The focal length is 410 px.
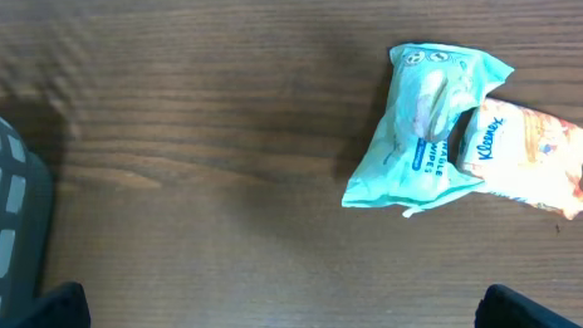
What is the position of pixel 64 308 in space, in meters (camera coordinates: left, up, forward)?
(0.049, -0.031, 0.087)

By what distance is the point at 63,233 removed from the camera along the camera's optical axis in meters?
0.27

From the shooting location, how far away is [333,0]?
307 millimetres

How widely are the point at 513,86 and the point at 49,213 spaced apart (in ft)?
1.09

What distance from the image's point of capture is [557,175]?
236mm

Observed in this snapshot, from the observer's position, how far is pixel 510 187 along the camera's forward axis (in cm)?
24.1

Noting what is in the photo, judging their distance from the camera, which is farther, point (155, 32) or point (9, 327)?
point (155, 32)

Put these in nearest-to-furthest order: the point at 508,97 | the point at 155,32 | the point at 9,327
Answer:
the point at 9,327 → the point at 508,97 → the point at 155,32

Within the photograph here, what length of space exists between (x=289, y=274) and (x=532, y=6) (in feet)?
0.84

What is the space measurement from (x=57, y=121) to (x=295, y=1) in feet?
0.65

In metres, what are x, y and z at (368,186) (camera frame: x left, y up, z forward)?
(-0.044, -0.013, 0.234)

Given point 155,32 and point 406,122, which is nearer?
point 406,122

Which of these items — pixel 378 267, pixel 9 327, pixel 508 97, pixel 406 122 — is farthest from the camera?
pixel 508 97

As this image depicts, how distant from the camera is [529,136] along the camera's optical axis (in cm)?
24.1

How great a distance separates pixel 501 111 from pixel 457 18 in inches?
3.50

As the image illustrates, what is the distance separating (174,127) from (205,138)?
0.03 metres

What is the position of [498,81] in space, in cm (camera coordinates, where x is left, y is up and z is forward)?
(-12.6, 5.1, 25.2)

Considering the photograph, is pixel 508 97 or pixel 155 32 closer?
pixel 508 97

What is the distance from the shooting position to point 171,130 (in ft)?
0.95

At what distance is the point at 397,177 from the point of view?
9.05 inches

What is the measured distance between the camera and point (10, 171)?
0.730 ft

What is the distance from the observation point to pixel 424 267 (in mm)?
256

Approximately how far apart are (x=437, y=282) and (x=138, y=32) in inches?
10.92
